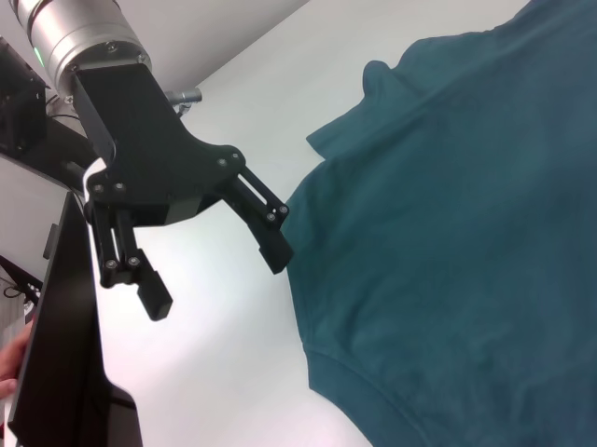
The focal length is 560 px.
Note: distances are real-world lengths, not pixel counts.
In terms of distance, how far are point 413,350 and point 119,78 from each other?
0.735 ft

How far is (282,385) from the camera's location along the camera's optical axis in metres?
0.366

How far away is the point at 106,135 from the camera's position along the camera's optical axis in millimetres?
281

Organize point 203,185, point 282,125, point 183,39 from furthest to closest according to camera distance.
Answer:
point 183,39 → point 282,125 → point 203,185

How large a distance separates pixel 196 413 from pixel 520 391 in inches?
8.34

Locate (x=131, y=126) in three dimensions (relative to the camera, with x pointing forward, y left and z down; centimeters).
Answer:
(28.5, 8.6, -5.0)

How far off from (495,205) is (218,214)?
26.3cm

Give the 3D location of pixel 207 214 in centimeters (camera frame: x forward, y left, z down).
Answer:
(54.4, 9.3, -1.1)

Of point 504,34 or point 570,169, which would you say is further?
point 504,34

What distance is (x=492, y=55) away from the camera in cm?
47.7

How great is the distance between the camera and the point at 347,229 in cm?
42.9

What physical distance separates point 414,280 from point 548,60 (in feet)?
0.700

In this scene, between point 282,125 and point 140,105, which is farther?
point 282,125

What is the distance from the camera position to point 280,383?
368 millimetres

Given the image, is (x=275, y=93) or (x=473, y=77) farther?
(x=275, y=93)

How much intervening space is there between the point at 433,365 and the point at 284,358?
10.5 centimetres

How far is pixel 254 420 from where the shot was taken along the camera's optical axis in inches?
14.13

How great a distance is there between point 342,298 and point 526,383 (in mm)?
134

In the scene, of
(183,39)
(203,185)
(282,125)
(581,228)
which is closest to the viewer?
(203,185)

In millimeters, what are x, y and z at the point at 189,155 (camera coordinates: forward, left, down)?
(288, 58, -36)

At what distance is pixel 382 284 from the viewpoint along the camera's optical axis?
37.7cm

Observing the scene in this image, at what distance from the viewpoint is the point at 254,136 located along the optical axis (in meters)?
0.601

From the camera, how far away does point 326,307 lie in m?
0.387
